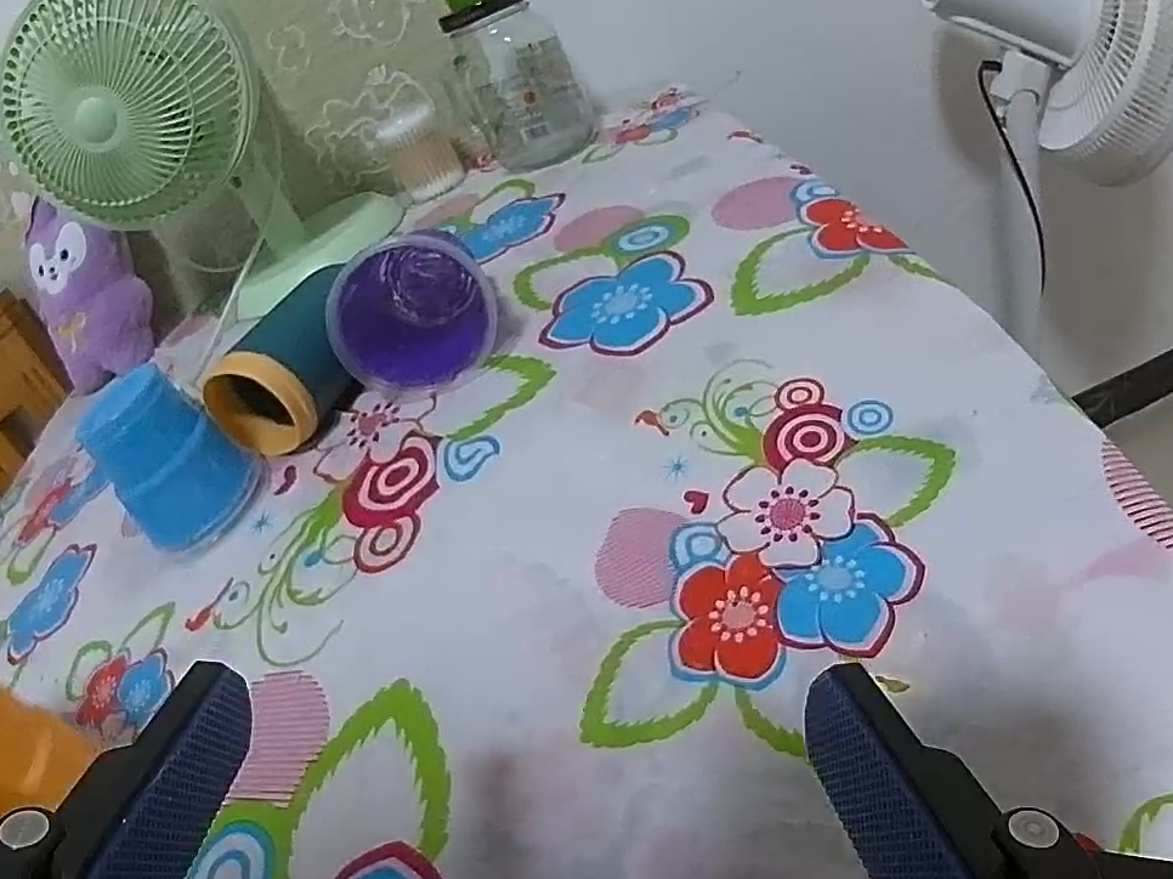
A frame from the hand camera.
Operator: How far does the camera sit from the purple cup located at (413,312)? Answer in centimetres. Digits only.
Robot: 35.8
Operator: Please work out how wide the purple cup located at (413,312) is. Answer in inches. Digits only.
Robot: 3.1
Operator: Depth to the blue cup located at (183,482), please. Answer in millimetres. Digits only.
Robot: 322
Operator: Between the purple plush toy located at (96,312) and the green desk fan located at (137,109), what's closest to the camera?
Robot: green desk fan
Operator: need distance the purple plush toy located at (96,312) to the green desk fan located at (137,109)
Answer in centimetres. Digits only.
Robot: 27.2
